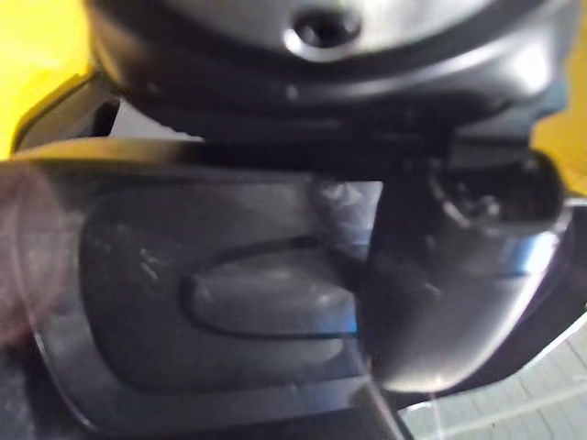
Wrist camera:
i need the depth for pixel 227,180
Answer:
7.1 cm
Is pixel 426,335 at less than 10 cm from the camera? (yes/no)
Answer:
Yes
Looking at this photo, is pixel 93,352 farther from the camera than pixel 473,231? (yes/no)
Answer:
Yes
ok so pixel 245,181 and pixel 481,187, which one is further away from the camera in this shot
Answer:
Pixel 245,181
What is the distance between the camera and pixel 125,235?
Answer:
7.9 cm
